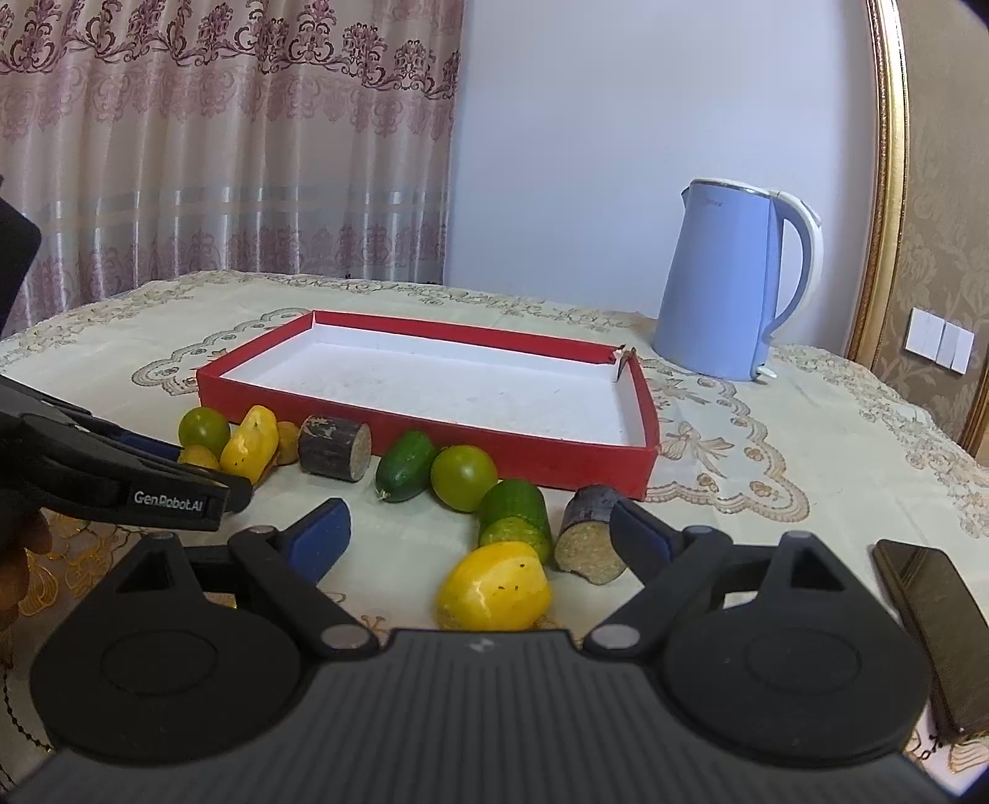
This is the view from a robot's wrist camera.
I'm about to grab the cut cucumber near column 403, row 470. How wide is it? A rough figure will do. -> 3 centimeters
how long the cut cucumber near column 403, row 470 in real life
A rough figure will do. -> 4 centimeters
